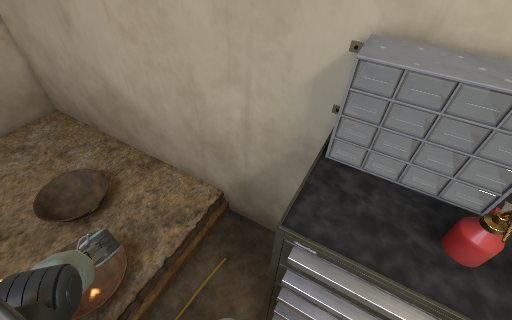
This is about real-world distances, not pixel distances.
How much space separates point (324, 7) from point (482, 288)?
0.726 metres

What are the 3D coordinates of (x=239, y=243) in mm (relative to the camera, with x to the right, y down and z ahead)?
(-93, 471, 1452)

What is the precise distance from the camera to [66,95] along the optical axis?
70.85 inches

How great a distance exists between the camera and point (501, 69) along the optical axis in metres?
0.514

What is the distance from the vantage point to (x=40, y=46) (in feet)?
5.128

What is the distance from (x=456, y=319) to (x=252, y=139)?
0.852 meters

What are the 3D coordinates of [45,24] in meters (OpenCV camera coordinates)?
(-1.138, -0.732, 1.390)

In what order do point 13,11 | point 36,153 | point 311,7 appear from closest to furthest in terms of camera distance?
point 311,7 < point 13,11 < point 36,153

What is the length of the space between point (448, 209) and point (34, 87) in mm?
2502

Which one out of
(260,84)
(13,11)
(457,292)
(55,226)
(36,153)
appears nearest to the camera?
(457,292)

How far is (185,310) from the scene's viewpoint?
1.203 m

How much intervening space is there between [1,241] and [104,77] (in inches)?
37.56

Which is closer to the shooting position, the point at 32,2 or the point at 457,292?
the point at 457,292

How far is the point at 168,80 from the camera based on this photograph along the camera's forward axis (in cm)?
116.8

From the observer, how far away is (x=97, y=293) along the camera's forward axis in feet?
3.585

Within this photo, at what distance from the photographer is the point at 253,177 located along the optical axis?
129.2cm

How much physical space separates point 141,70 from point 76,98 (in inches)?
33.84

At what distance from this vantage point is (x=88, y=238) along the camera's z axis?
0.709m

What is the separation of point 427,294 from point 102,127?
2004 millimetres

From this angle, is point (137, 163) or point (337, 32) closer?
point (337, 32)

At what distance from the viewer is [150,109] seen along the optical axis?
138.3cm

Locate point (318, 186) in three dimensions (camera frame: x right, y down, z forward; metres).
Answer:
(0.163, 0.069, 0.673)

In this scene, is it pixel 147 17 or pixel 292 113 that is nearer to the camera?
pixel 292 113
